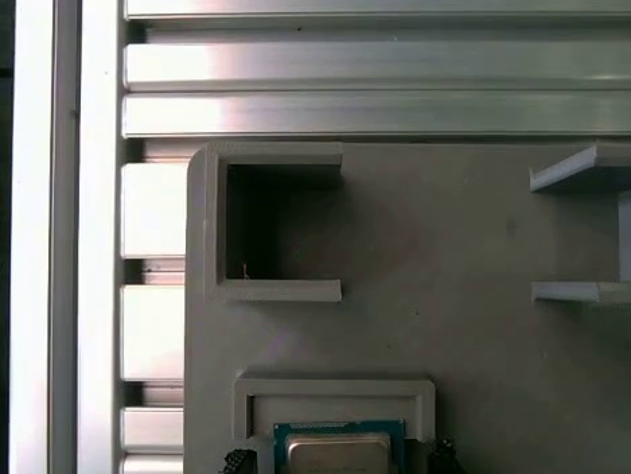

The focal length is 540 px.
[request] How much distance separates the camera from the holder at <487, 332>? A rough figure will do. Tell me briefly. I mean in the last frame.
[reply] 16 centimetres from the camera.
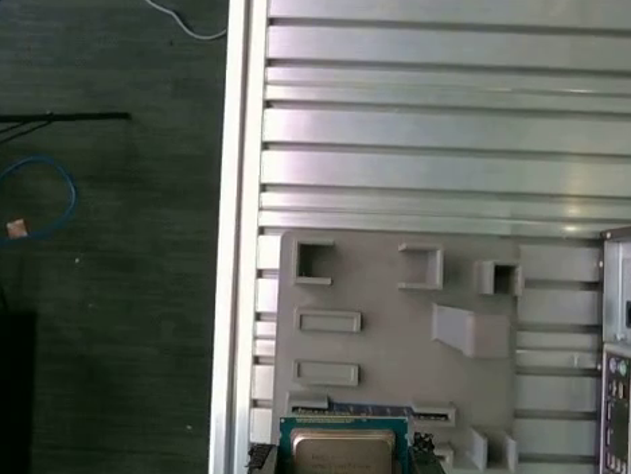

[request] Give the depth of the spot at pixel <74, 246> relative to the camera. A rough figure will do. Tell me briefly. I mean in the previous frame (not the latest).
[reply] Close to 18 centimetres.
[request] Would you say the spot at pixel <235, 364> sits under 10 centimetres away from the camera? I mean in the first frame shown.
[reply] no
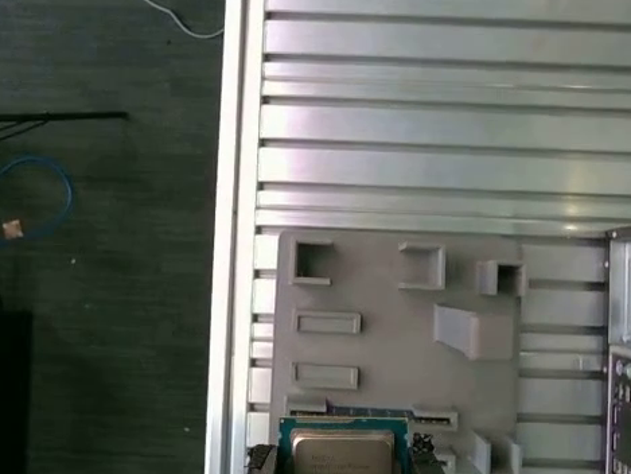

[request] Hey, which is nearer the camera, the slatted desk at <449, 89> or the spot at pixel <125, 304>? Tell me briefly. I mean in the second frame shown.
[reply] The slatted desk at <449, 89>.
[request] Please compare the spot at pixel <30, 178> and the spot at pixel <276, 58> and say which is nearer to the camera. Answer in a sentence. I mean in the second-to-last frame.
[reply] That would be the spot at pixel <276, 58>.
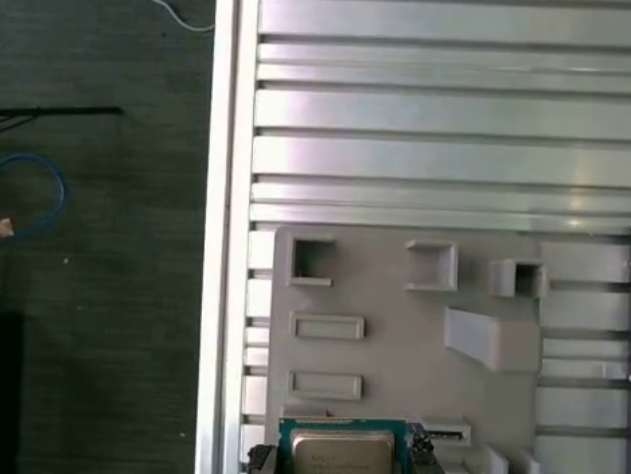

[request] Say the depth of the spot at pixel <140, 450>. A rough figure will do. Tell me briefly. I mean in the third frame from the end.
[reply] Roughly 131 centimetres from the viewpoint.
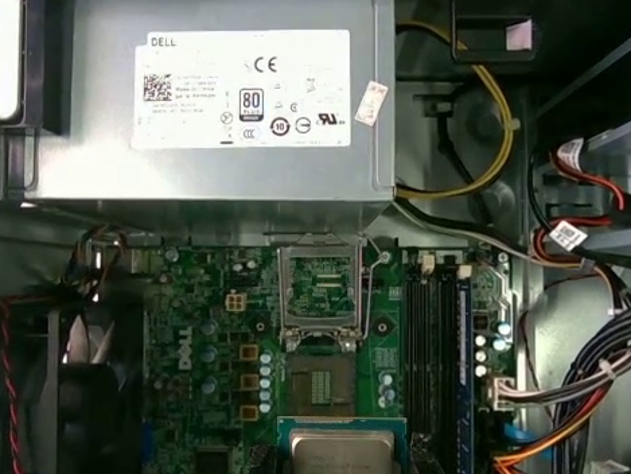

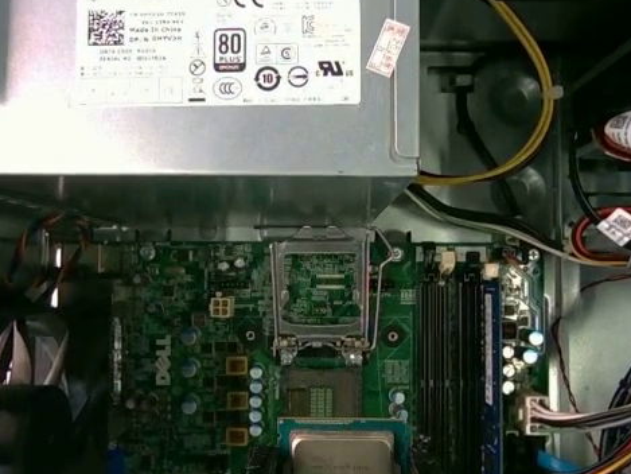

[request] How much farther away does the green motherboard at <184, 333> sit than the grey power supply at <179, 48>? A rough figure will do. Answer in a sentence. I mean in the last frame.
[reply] It's 13 centimetres farther away.
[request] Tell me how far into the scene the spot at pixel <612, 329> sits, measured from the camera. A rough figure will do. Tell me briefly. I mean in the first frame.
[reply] Somewhere near 16 centimetres.
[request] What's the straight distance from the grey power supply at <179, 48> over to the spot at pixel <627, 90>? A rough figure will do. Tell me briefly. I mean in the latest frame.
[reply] Somewhere around 20 centimetres.
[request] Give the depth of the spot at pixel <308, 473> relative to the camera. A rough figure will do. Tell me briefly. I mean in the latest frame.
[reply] Looks like 15 centimetres.
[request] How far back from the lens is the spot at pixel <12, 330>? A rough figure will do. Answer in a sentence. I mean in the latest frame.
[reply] The camera is 18 centimetres from the spot at pixel <12, 330>.
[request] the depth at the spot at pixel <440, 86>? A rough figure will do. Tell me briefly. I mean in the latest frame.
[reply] Approximately 30 centimetres.
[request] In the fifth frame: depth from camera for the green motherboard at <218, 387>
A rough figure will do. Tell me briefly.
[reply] 33 centimetres or so.
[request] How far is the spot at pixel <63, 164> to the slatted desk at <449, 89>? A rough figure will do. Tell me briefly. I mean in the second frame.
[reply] Approximately 117 centimetres.
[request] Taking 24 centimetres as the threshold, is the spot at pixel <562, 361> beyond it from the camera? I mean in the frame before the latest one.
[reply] yes
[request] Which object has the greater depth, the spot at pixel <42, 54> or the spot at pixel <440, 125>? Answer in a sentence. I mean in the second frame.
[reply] The spot at pixel <42, 54> is more distant.
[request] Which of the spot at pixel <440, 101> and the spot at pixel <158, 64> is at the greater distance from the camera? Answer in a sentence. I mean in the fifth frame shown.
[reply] My answer is the spot at pixel <440, 101>.
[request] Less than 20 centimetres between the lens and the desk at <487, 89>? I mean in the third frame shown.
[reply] no
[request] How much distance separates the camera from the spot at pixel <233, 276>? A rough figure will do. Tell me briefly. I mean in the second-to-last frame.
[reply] Somewhere near 33 centimetres.
